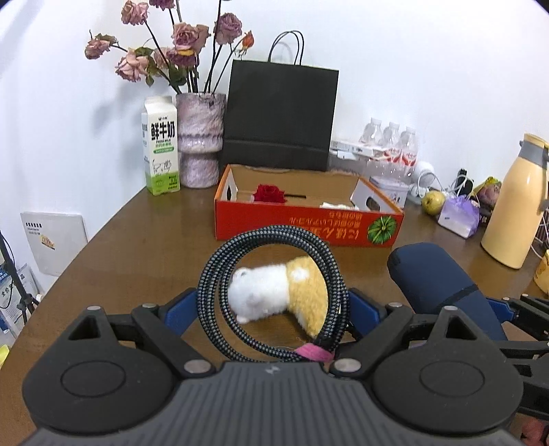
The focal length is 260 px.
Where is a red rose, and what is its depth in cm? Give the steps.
Pixel: (269, 194)
Edge pixels: (254, 192), (284, 194)
Apparent span = sqrt((284 - 254)^2 + (194 - 192)^2) = 30 px
True span ≈ 5.3 cm
Depth = focal length * true span / apparent span = 260 * 5.3 / 30 = 45.9 cm
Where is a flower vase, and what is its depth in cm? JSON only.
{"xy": [201, 137], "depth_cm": 54.7}
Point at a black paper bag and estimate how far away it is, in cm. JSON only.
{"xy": [280, 117], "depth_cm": 55.0}
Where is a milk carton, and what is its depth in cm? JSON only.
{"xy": [160, 151], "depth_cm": 52.4}
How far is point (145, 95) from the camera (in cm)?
59.1
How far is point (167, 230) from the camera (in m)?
0.424
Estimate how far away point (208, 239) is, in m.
0.413
